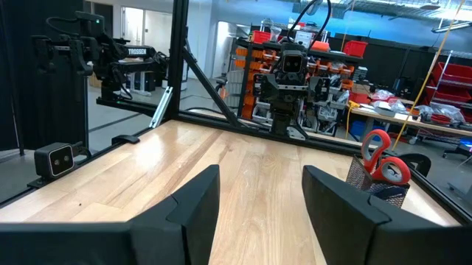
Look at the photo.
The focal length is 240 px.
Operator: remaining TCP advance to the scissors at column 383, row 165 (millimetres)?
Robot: approximately 198 mm
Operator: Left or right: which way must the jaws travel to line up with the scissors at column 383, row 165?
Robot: right
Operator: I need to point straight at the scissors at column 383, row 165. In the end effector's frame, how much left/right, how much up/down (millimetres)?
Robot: 193 mm right / 103 mm down
